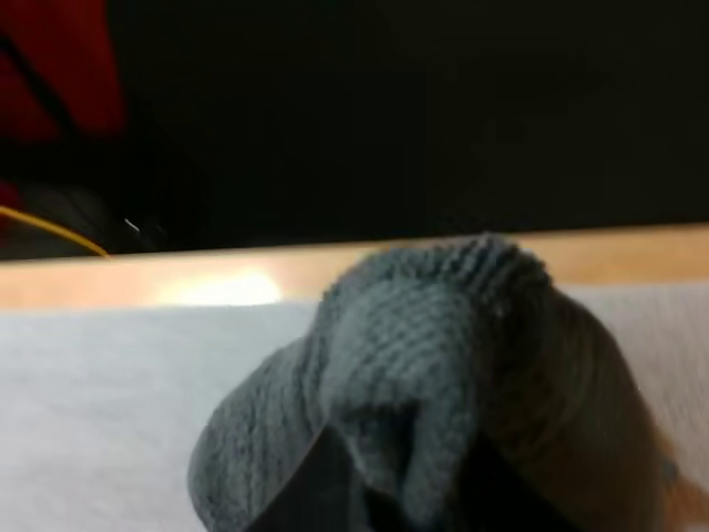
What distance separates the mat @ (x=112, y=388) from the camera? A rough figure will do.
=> 57 cm
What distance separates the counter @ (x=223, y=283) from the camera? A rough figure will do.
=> 61 cm
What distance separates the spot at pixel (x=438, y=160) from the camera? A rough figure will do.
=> 111 cm
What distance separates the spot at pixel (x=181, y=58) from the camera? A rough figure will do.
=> 118 cm
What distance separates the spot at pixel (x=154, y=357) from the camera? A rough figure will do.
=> 58 cm
